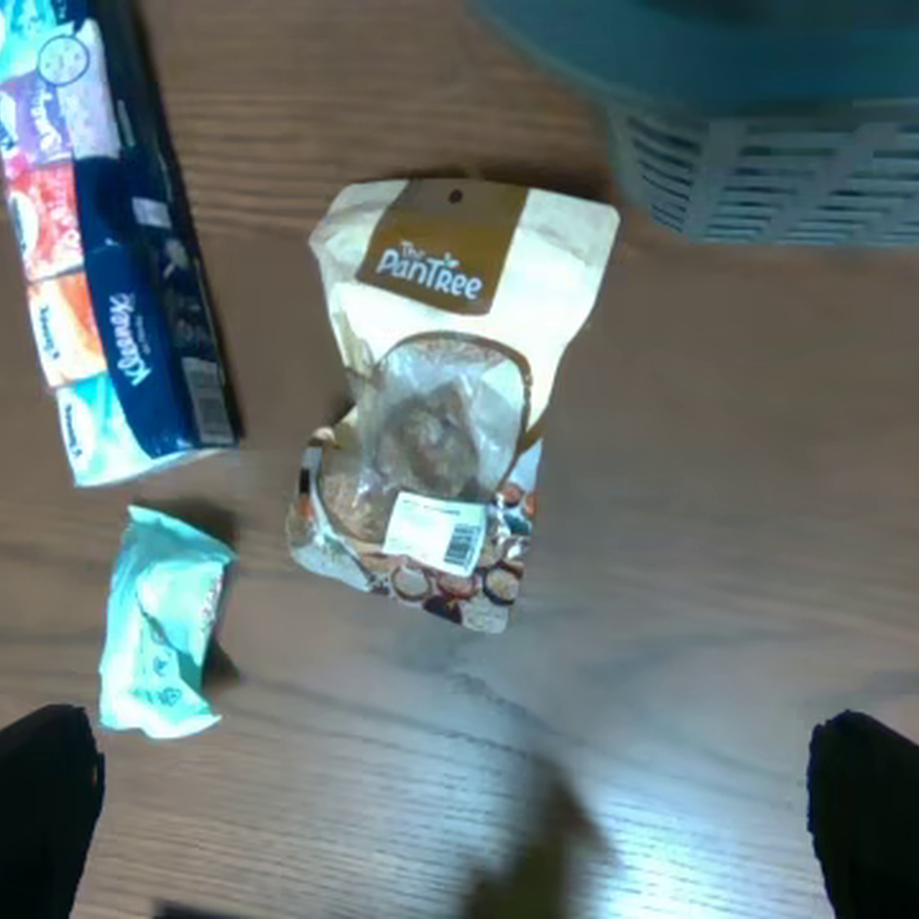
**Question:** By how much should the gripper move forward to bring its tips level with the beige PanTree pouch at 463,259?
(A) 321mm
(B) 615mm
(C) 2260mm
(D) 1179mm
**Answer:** A

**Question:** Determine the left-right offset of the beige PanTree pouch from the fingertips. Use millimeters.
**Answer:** 6mm right

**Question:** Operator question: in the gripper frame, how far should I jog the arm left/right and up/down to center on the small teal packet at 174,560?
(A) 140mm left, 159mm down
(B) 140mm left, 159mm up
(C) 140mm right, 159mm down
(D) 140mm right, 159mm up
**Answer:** A

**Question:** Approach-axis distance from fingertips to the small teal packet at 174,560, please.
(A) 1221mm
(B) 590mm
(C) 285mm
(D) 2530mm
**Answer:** C

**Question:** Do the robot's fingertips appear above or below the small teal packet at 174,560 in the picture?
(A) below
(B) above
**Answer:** A

